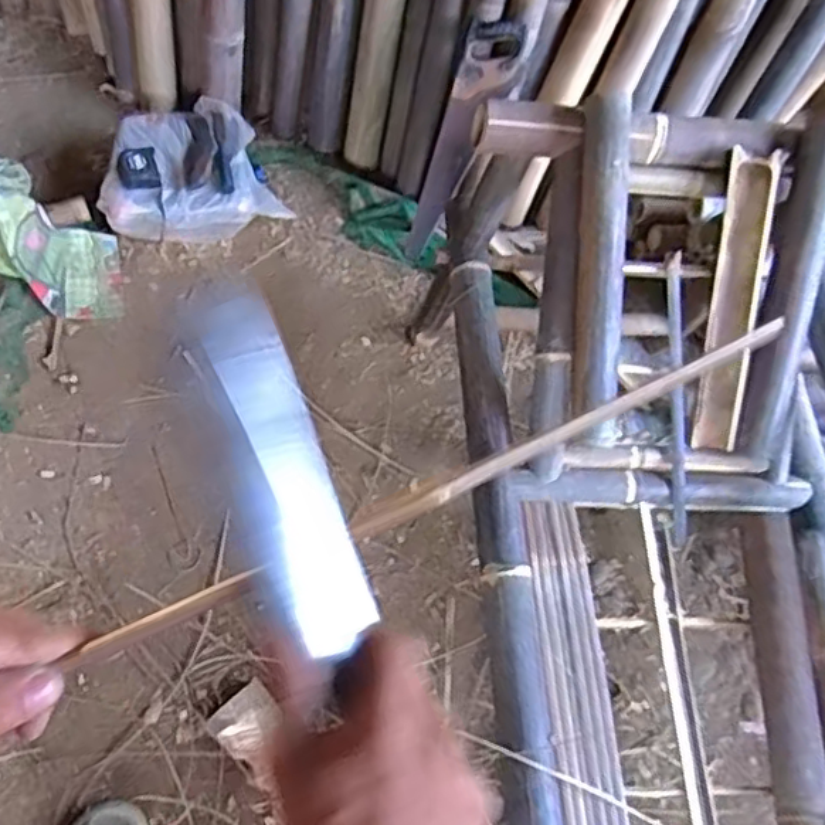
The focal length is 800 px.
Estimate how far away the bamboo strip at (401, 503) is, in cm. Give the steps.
Opposite edges: (55, 666), (783, 330)
Actual span ≈ 38.4 cm
Apparent span = sqrt((783 - 55)^2 + (666 - 330)^2) = 802 px
Distance = focal length * actual span / apparent span = 800 * 38.4 / 802 = 38.3 cm
